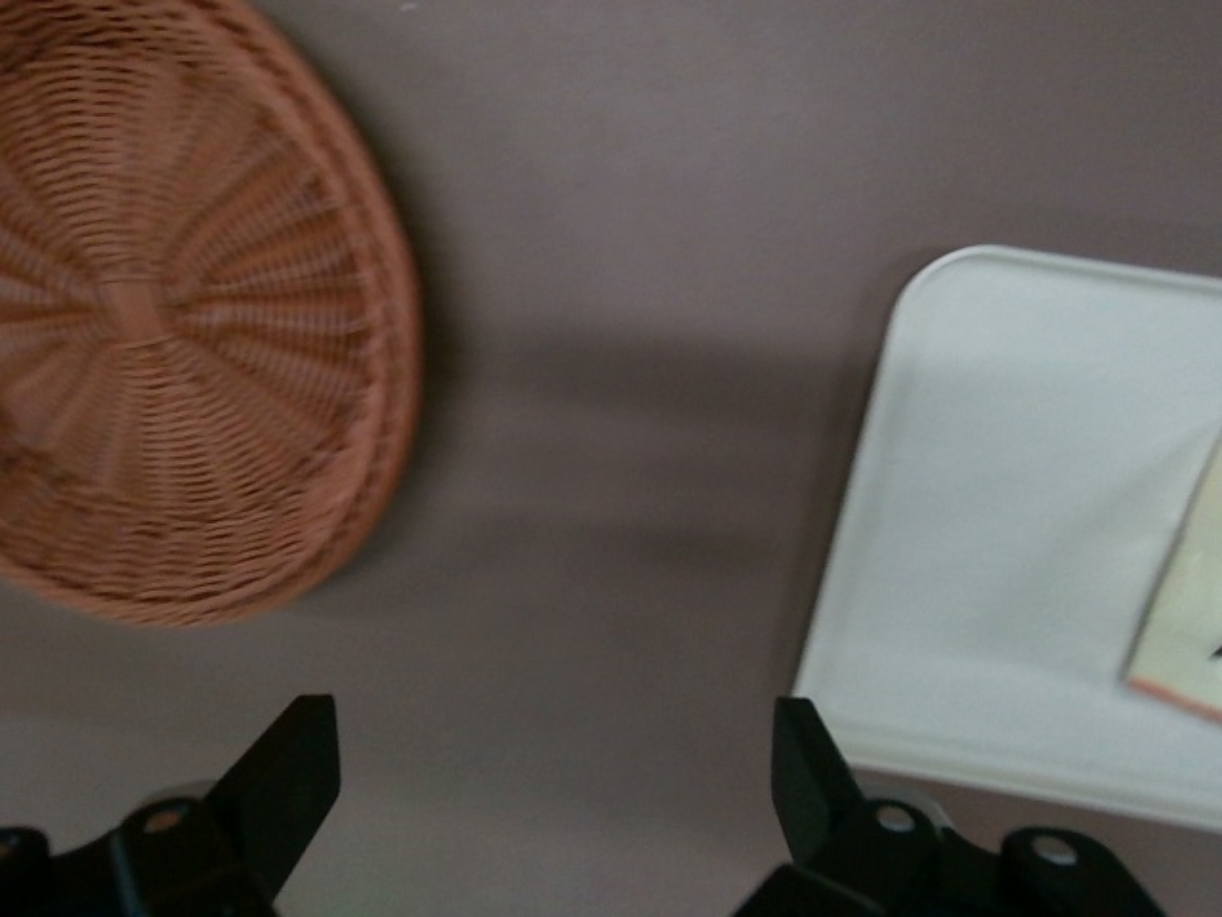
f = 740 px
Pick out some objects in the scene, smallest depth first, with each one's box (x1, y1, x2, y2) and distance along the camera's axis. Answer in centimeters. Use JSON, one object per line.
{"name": "white plastic tray", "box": [794, 246, 1222, 829], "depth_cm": 33.5}
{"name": "brown wicker basket", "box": [0, 0, 420, 627], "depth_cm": 34.7}

